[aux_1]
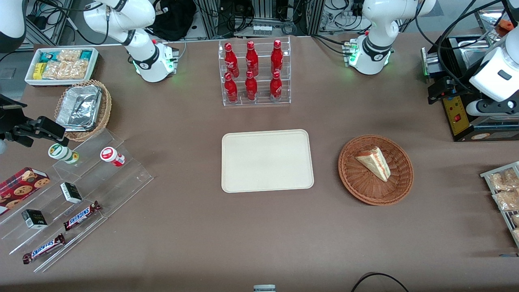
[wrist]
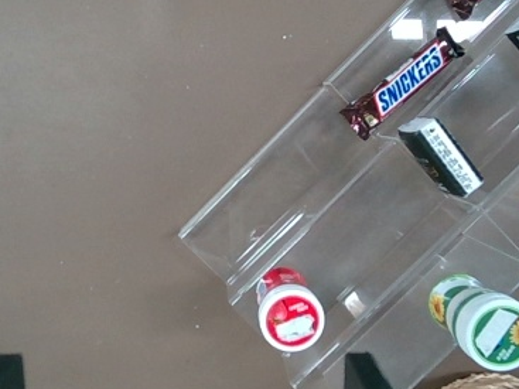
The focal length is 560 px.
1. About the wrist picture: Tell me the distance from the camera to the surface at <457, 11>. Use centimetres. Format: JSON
{"value_cm": 57.3}
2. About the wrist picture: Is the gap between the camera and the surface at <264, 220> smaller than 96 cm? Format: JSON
{"value": true}
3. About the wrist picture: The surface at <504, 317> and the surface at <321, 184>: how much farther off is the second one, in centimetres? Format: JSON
{"value_cm": 22.9}
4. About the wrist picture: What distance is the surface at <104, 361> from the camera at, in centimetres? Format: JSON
{"value_cm": 63.5}
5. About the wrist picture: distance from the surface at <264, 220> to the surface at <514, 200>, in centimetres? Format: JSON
{"value_cm": 25.0}
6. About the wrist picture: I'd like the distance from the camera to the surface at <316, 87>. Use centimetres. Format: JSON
{"value_cm": 61.8}
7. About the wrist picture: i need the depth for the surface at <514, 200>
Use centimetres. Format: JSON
{"value_cm": 50.4}
